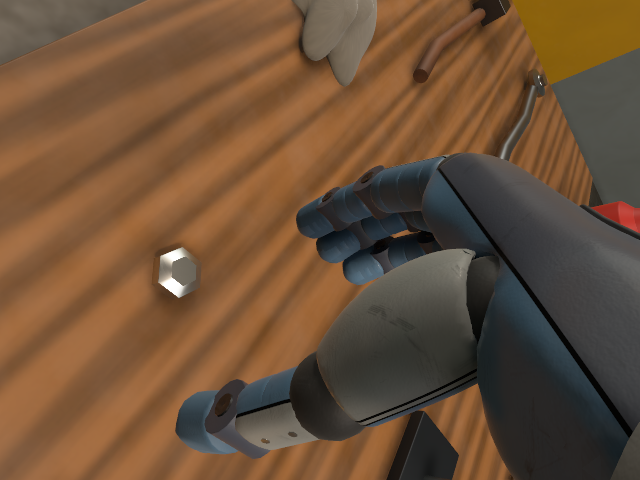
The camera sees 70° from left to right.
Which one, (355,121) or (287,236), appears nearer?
(287,236)

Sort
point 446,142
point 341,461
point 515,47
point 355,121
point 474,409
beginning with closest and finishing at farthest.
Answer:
point 341,461 < point 355,121 < point 474,409 < point 446,142 < point 515,47

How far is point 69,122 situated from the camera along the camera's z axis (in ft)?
1.123

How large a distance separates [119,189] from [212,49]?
181 mm

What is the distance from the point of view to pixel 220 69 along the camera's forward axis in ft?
1.483

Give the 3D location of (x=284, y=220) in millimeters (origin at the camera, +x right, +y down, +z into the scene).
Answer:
(-37, -20, 471)

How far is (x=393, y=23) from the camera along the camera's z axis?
705 mm

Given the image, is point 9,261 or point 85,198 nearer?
point 9,261

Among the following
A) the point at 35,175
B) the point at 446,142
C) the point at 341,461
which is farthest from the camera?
the point at 446,142

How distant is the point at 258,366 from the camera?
41.5 cm

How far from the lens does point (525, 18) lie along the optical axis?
84.16 inches

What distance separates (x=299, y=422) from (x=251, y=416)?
13mm

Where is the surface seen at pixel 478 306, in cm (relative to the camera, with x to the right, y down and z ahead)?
(2.6, 1.1, 7.6)

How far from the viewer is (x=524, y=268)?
71 mm

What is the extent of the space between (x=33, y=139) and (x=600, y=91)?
4385 millimetres

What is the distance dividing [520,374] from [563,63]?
8.377 feet

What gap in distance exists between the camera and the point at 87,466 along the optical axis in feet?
1.006

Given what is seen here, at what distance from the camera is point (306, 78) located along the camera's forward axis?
53.9 cm

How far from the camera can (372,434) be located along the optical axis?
0.499m

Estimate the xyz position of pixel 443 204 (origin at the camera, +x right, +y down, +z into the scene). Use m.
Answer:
(0.027, -0.008, 0.102)

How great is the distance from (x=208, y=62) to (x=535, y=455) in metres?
0.453

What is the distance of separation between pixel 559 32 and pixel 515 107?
146.0cm
